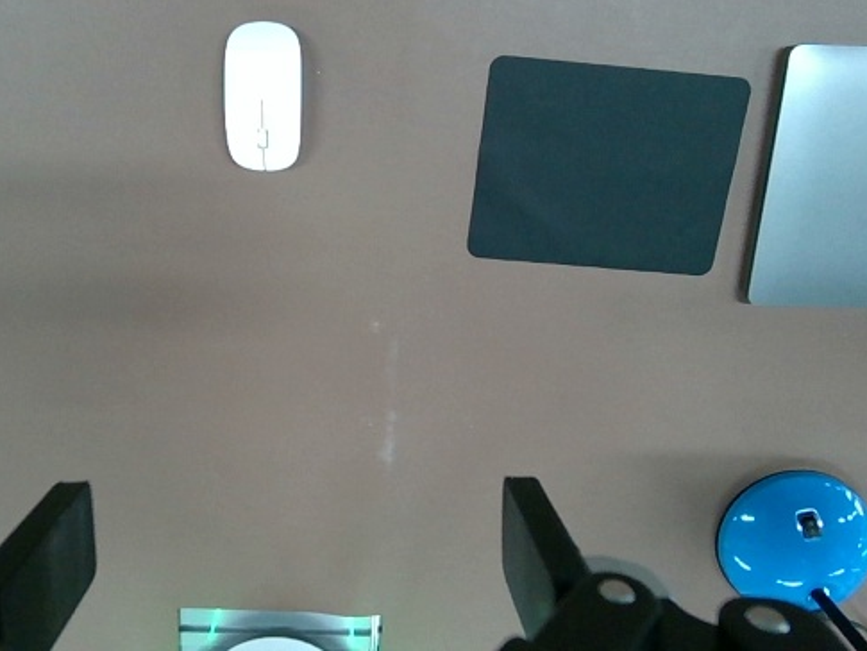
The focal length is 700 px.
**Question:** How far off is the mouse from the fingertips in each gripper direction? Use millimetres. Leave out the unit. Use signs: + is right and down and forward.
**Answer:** -53, -130, +378

